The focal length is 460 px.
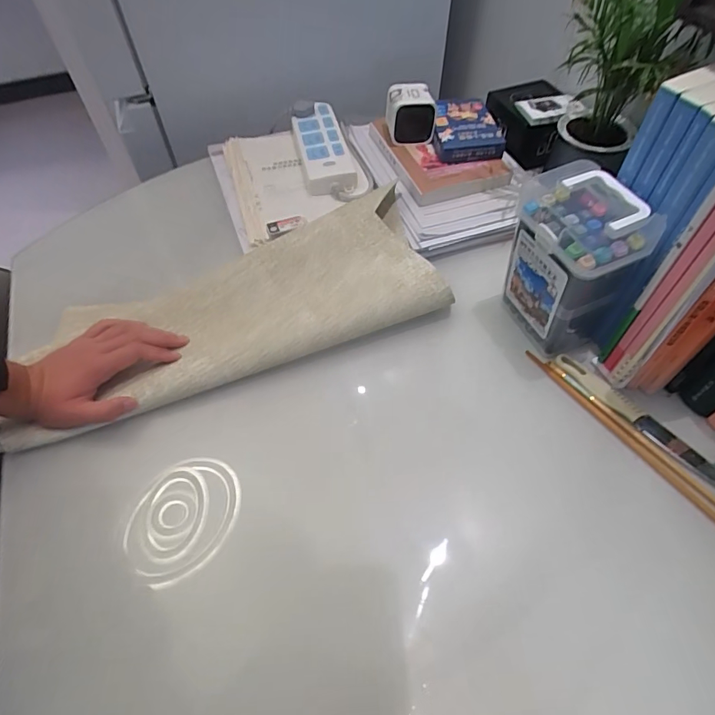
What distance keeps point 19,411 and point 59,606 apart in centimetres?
19.4

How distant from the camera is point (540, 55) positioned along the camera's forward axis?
1119 mm

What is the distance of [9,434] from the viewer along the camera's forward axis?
0.481 meters

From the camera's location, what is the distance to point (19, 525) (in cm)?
46.4

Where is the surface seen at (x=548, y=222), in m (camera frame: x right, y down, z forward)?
(0.184, -0.130, 0.448)

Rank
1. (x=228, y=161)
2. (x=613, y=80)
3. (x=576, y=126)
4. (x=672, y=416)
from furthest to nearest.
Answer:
(x=228, y=161)
(x=576, y=126)
(x=613, y=80)
(x=672, y=416)

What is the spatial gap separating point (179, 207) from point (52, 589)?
578 millimetres

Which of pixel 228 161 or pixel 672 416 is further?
pixel 228 161

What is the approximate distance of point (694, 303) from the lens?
407 mm

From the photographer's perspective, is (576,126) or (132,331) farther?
(576,126)

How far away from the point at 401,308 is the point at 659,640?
15.77 inches

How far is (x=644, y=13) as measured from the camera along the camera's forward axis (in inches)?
19.17

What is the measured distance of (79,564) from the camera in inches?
18.01

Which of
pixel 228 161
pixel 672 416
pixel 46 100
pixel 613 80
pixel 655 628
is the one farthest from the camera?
pixel 46 100

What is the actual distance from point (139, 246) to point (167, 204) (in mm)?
87

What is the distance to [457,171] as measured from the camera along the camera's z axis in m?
0.676

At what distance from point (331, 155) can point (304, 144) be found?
0.067 metres

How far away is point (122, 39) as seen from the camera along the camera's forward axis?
0.769 meters

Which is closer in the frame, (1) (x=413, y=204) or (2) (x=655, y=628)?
(2) (x=655, y=628)

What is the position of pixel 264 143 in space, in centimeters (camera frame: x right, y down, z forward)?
(-16.0, -36.7, 79.3)

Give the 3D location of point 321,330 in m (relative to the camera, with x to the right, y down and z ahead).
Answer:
(-0.041, -0.031, 0.528)

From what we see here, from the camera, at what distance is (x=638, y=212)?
1.373 ft
